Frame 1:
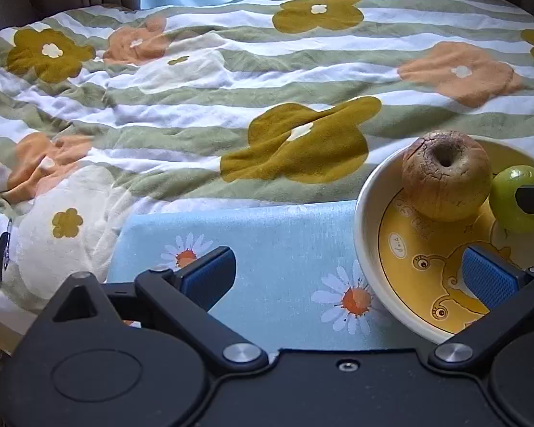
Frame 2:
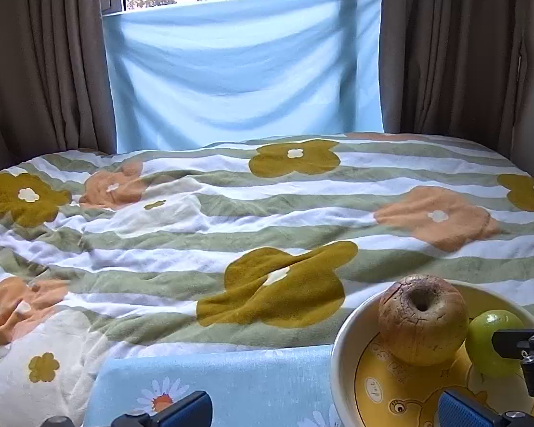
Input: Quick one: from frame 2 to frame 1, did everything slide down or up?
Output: up
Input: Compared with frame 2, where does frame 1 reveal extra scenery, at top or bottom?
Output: bottom
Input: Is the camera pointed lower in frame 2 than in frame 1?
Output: no
